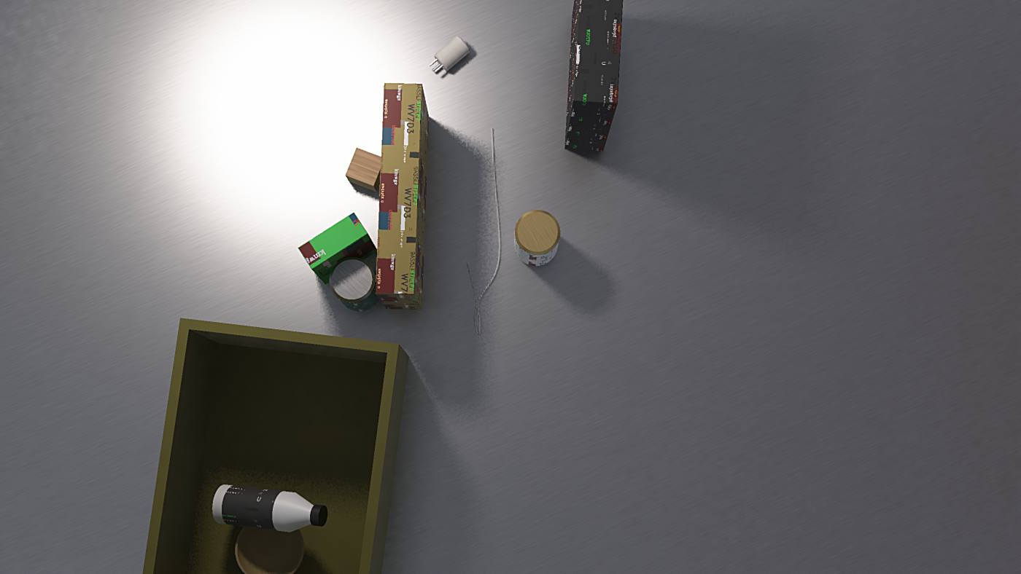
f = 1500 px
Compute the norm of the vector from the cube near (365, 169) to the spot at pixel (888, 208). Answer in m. Around 0.80 m.
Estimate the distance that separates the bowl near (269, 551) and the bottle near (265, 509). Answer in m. Just about 0.10 m.
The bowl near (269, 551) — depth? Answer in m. Around 2.19 m.
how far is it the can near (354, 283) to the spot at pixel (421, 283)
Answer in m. roughly 0.13 m
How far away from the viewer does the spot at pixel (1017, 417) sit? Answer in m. Its depth is about 2.25 m.
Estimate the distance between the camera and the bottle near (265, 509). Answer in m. Somewhere near 2.12 m.
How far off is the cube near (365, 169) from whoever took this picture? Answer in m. It's about 2.25 m away.
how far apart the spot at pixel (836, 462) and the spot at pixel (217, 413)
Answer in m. Around 0.93 m, point to point.
